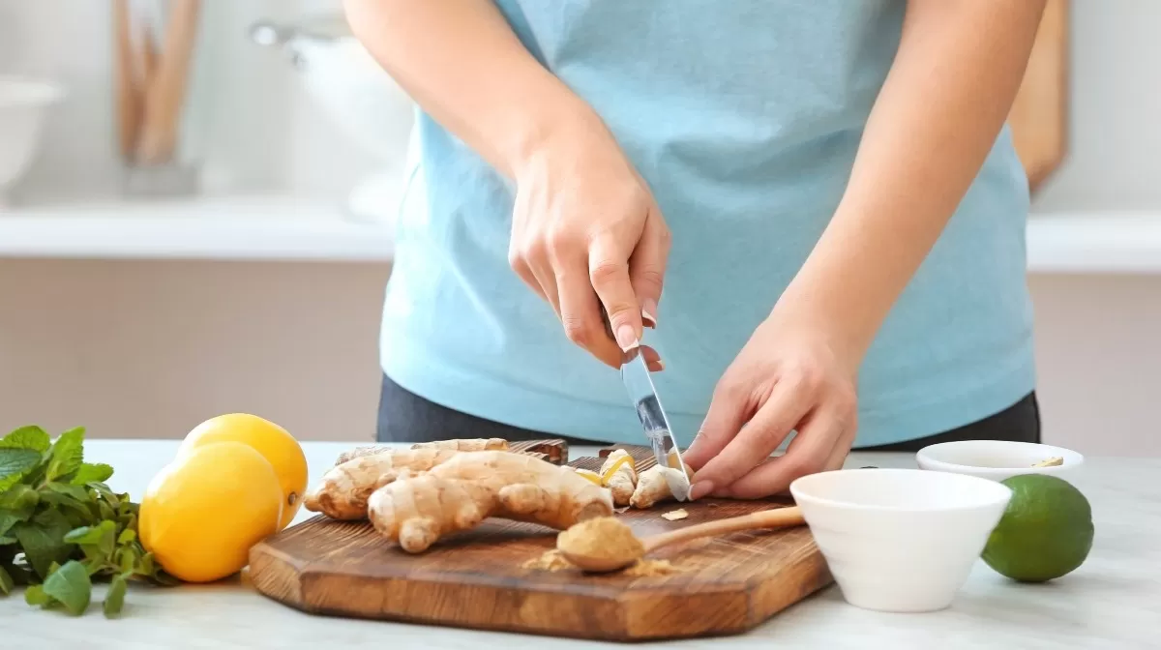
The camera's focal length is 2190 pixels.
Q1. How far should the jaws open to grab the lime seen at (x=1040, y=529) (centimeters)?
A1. About 5.0 cm.

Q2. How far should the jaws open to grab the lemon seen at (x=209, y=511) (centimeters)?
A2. About 6.6 cm.

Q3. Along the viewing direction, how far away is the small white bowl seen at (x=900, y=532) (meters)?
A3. Roughly 0.906 m from the viewpoint.

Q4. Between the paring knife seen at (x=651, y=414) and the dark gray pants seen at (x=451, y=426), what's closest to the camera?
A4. Going with the paring knife.

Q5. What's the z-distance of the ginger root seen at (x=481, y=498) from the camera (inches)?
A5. Around 38.8 in.

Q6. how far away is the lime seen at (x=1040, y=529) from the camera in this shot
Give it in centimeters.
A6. Somewhere near 95.6 cm.

